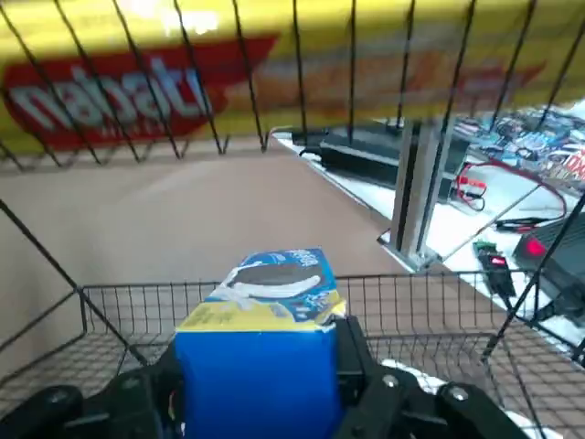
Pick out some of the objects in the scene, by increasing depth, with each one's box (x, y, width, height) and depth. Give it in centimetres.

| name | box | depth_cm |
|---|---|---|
| black wire basket | [0, 0, 585, 173] | 9.6 |
| black electronic device | [514, 213, 71, 114] | 42.4 |
| black wire basket | [0, 272, 585, 165] | 43.6 |
| black electronic device | [473, 241, 43, 68] | 48.2 |
| black electronic device | [292, 123, 177, 79] | 62.2 |

